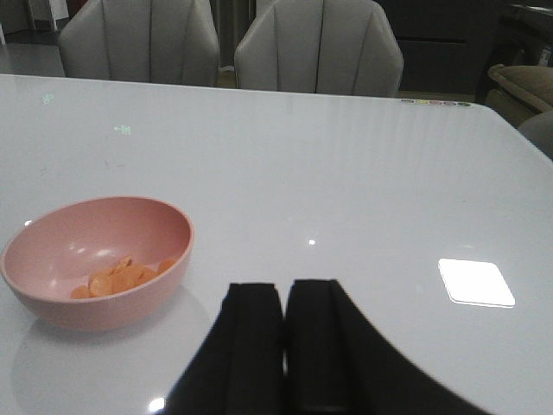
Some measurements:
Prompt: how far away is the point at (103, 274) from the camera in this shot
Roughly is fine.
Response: ~35 cm

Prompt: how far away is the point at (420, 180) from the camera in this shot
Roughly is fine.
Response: ~56 cm

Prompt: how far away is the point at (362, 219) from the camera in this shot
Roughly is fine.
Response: ~47 cm

